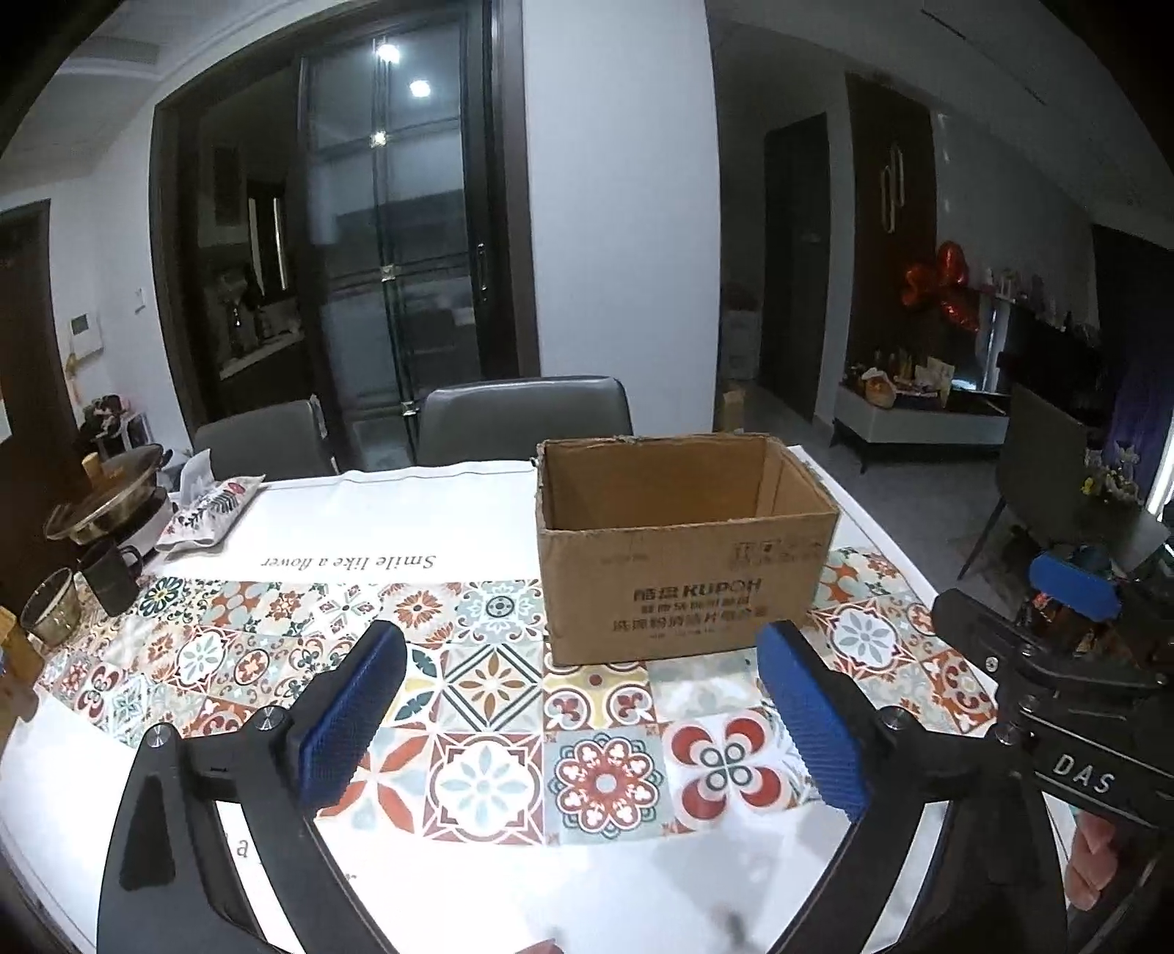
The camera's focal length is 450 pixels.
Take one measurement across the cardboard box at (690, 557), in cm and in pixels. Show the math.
Physical size: about 20.8 cm
Opposite edges: (682, 435), (697, 655)
Size in pixels = sqrt((697 - 682)^2 + (655 - 435)^2) = 221 px
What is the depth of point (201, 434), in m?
0.74
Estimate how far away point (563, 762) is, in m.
0.30
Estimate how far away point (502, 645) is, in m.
0.41
